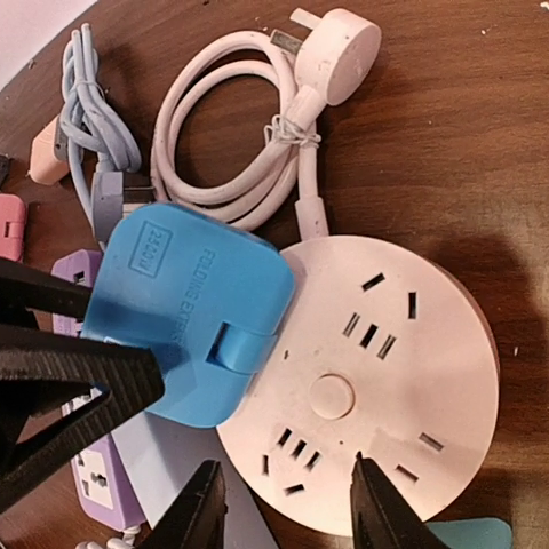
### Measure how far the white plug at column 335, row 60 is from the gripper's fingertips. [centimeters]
12.9 cm

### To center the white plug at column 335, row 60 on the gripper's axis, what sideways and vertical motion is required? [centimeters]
right 1.6 cm and up 10.6 cm

